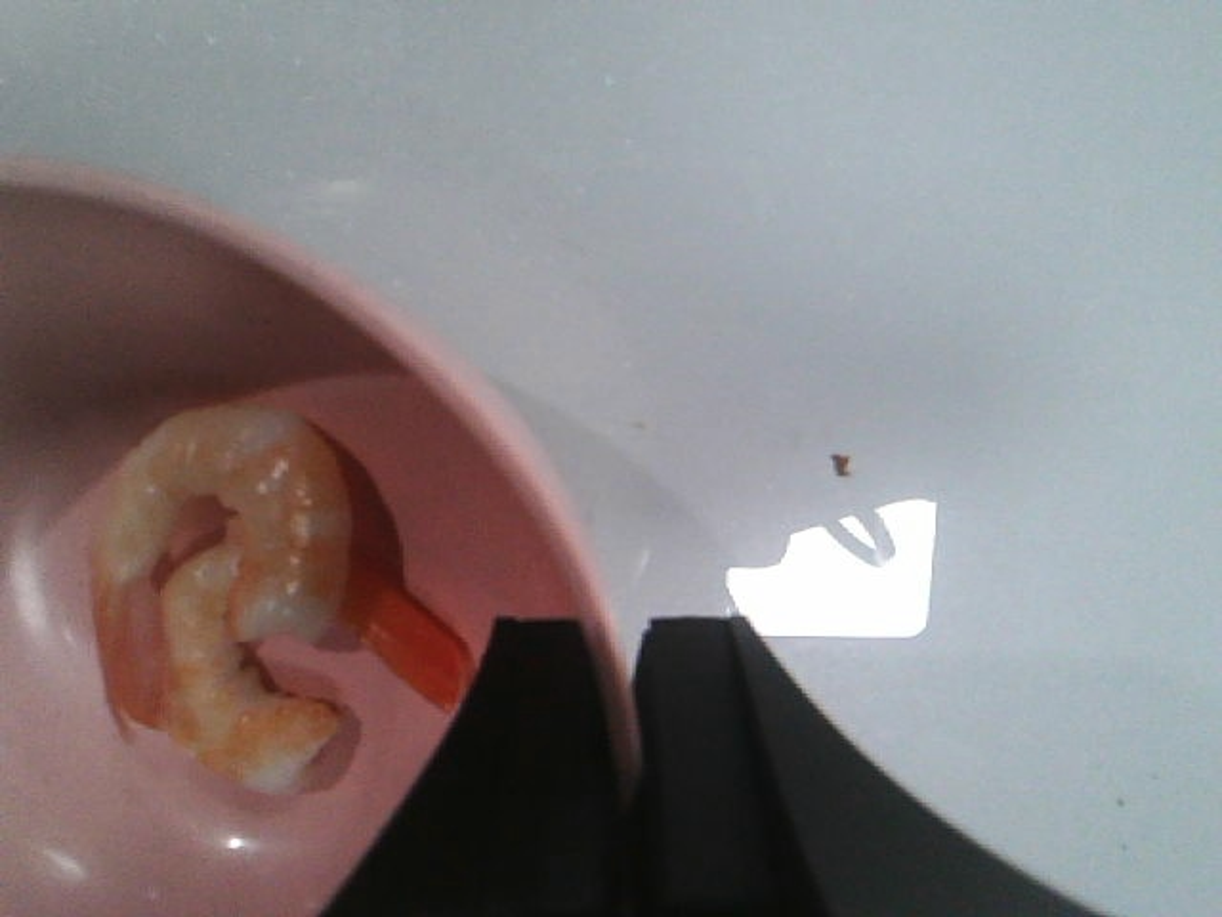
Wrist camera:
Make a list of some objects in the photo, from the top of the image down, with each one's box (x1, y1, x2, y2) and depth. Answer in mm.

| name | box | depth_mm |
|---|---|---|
| shrimp | [92, 405, 351, 789] | 144 |
| orange carrot piece | [340, 558, 474, 711] | 148 |

